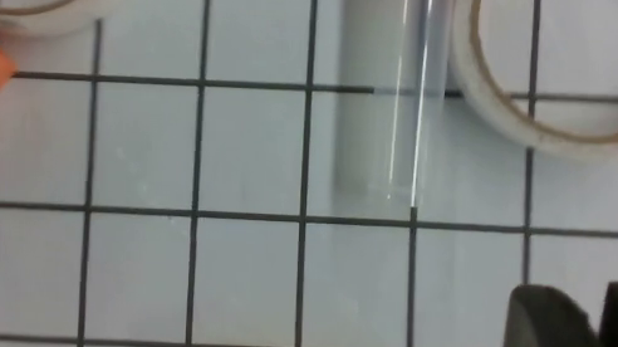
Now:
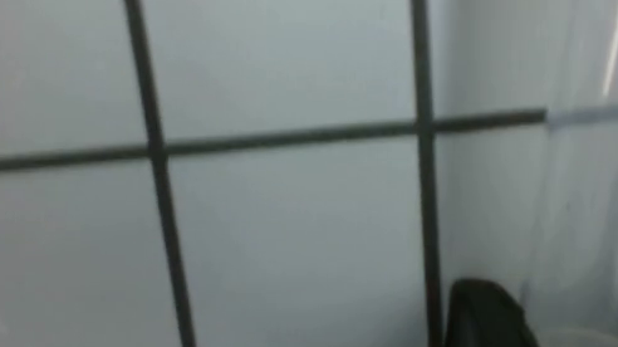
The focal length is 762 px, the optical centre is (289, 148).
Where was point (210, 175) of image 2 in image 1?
[212, 128]
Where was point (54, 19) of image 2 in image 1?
[163, 56]
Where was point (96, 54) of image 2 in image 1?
[176, 72]
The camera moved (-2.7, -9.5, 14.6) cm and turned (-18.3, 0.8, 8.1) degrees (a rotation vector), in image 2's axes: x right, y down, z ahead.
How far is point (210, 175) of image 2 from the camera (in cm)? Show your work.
In image 1: (212, 128)
Lens distortion: small
Corrected for the turn = (212, 128) rotated by (18.3, -0.8, -8.1) degrees = (176, -113)
Parallax in y = -113 − 175 = -288 px
Pixels from centre = -113 − 148 = -261 px
Depth = (focal length × move down − pixels from centre × move ahead) ÷ parallax = (762 × (-9.5) − (-261) × 14.6) ÷ (-288) = (-7239 − (-3810.6)) ÷ (-288) = -3428.4 ÷ (-288) = 11.9 cm
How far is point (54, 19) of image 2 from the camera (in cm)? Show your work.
In image 1: (163, 56)
Lens distortion: small
Corrected for the turn = (163, 56) rotated by (18.3, -0.8, -8.1) degrees = (109, -188)
Parallax in y = -188 − 19 = -207 px
Pixels from centre = -188 − 148 = -336 px
Depth = (focal length × move down − pixels from centre × move ahead) ÷ parallax = (762 × (-9.5) − (-336) × 14.6) ÷ (-207) = (-7239 − (-4905.6)) ÷ (-207) = -2333.4 ÷ (-207) = 11.3 cm
